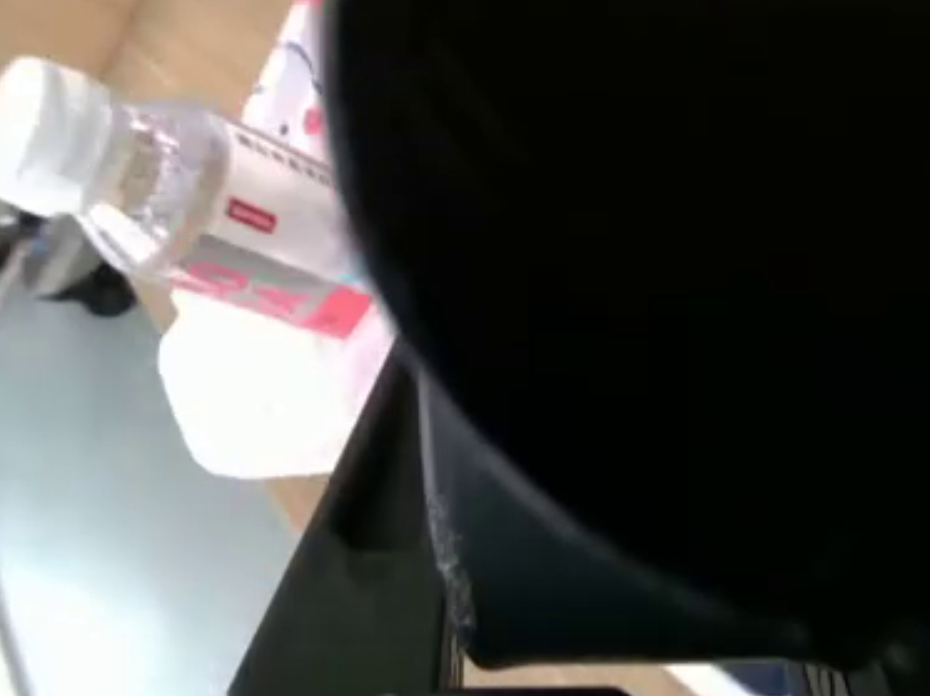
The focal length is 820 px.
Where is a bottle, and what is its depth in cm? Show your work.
Pixel: (205, 205)
Edges: (154, 277), (206, 110)
Size in the image = sqrt((206 - 154)^2 + (277 - 110)^2) = 175 px
Physical size: about 5.2 cm
Depth = focal length * physical size / size in the image = 820 * 5.2 / 175 = 24.4 cm
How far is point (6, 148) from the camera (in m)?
0.214
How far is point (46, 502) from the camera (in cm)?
213.2
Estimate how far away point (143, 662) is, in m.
1.690
